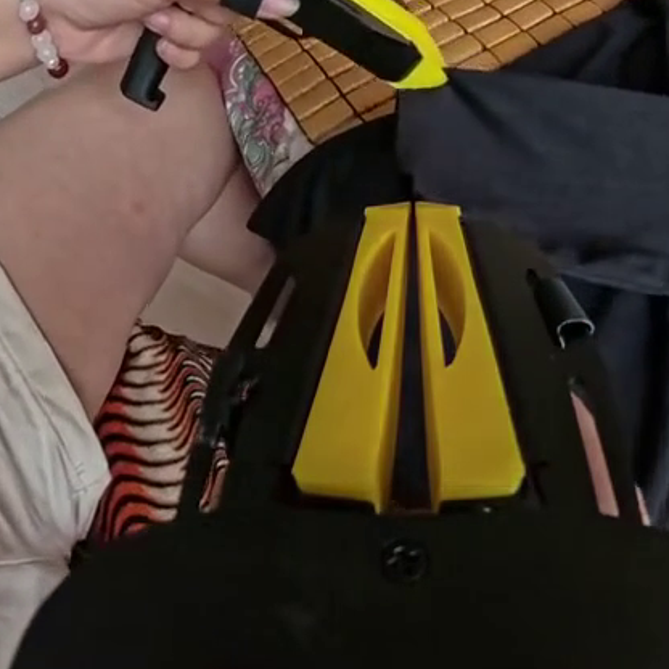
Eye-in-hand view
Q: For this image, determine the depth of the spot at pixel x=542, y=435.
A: 2.6 inches.
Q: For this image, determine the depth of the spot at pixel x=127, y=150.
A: 12.9 inches.
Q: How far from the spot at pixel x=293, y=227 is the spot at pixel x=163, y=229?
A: 4.8 inches.
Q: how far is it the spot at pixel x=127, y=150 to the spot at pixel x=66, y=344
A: 6.2 inches.
